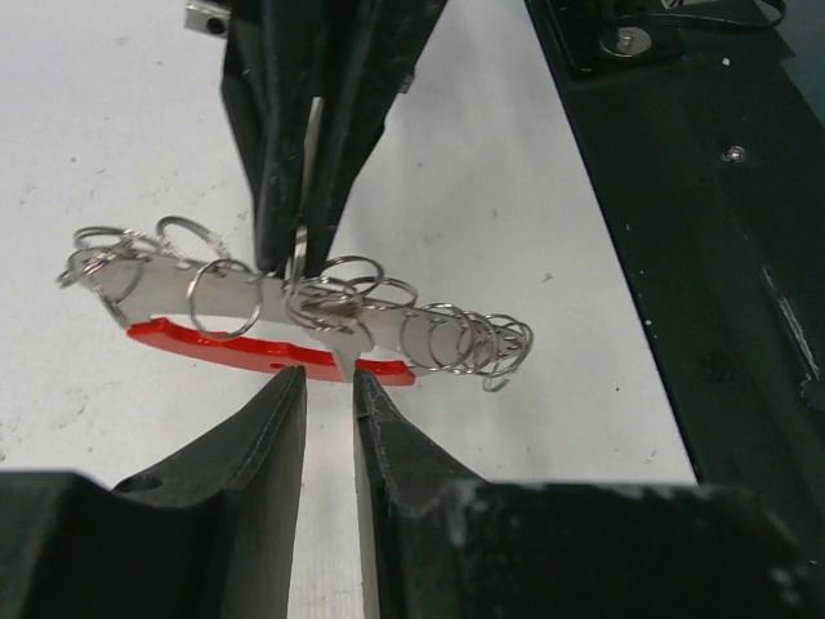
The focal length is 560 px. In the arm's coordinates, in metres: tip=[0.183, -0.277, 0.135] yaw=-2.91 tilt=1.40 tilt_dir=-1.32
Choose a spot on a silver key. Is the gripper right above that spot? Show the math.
Silver key: pixel (348, 341)
Spot straight below the gripper: (381, 485)
Error right in the image ≈ 0.003 m
Error up in the image ≈ 0.020 m
Image right, in the arm's axes = (cos(yaw), sin(yaw)) = (cos(-2.91), sin(-2.91)) = (-0.973, -0.230)
Image up, in the arm's axes = (-sin(yaw), cos(yaw)) = (0.230, -0.973)
Move = error right × image right + error up × image up = 0.003 × (-0.973, -0.230) + 0.020 × (0.230, -0.973) = (0.002, -0.020) m
Target = tip + move = (0.183, -0.277) + (0.002, -0.020) = (0.185, -0.297) m
Distance to move = √(0.002² + (-0.020)²) = 0.02010 m
Lined up (within 0.02 m)? 0.02010 ≥ 0.02, so no
